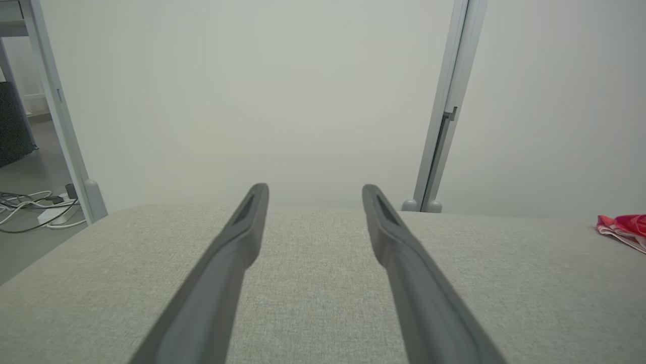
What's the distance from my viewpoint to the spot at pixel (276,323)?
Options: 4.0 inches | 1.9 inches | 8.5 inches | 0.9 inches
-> 8.5 inches
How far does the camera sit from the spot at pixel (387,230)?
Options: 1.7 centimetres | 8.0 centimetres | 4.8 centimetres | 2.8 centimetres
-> 8.0 centimetres
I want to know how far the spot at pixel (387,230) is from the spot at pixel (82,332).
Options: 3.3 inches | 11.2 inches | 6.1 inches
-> 11.2 inches
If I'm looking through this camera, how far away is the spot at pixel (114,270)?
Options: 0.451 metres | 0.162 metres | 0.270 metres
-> 0.270 metres
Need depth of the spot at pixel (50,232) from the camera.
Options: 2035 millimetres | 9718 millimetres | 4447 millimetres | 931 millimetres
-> 931 millimetres
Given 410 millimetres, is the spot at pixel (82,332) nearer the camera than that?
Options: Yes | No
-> Yes
